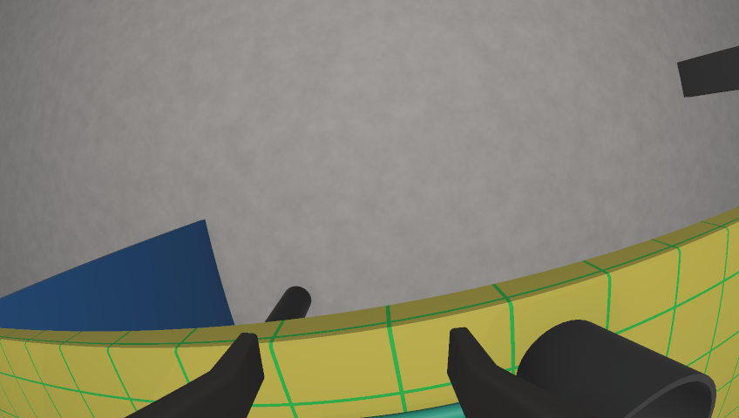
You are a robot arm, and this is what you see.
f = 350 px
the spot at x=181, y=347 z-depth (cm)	16
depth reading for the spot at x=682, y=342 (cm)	16
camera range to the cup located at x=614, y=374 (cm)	9
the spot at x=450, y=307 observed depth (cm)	16
